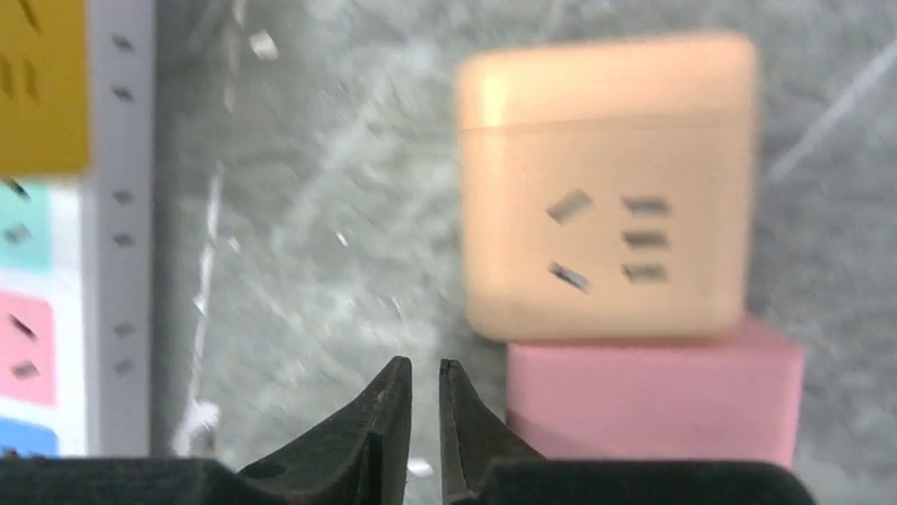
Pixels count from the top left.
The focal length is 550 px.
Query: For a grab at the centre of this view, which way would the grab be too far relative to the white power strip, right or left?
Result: Right
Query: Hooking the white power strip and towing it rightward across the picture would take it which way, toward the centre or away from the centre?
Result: Toward the centre
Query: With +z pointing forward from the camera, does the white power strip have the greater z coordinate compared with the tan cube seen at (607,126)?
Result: Yes
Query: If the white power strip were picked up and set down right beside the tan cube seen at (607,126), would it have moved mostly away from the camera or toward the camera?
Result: Toward the camera
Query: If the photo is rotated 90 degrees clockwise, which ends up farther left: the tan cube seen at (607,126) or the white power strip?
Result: The white power strip
